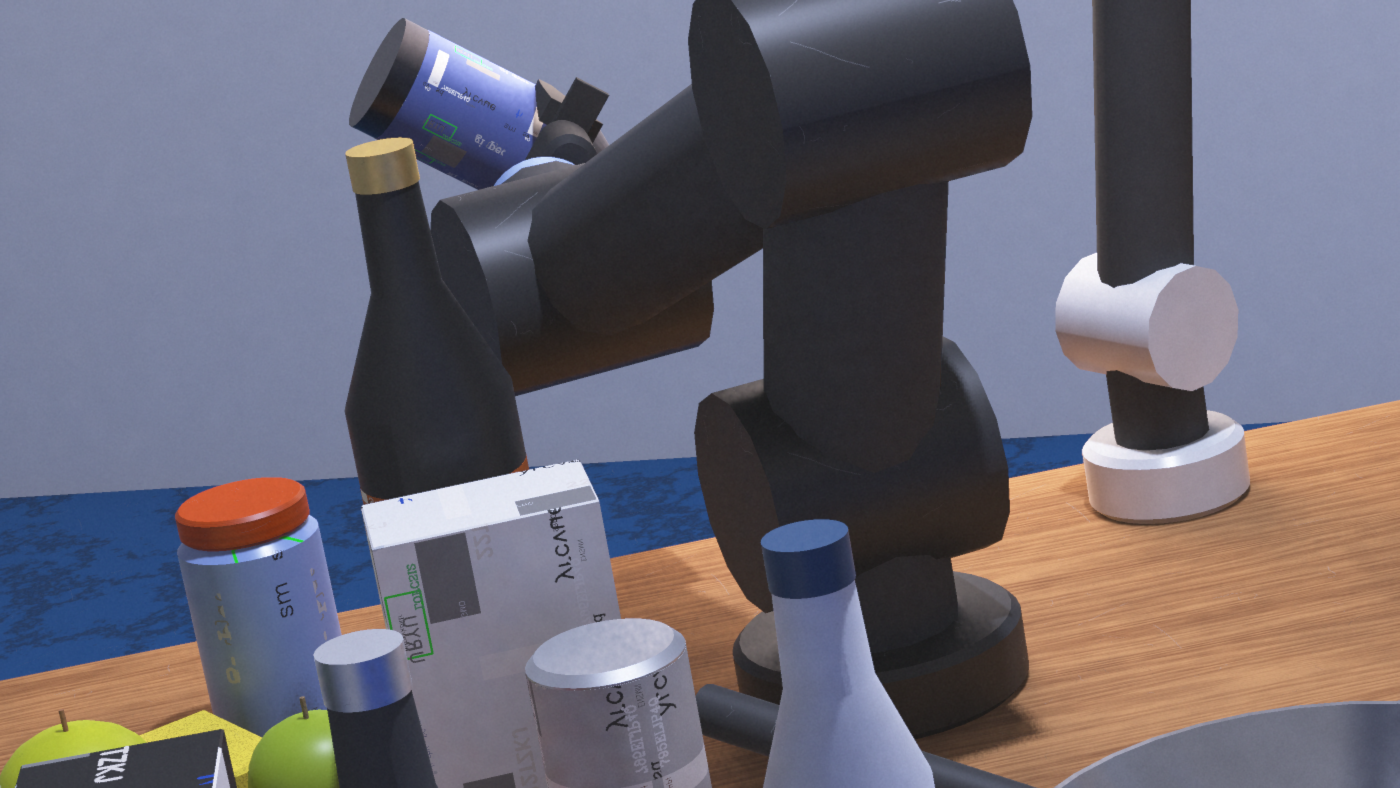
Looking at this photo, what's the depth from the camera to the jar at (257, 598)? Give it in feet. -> ~5.6 feet.
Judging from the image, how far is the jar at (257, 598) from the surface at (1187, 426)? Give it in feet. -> ~1.6 feet.
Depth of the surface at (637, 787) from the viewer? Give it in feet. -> ~4.8 feet.
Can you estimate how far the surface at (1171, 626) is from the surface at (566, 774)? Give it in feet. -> ~1.2 feet.
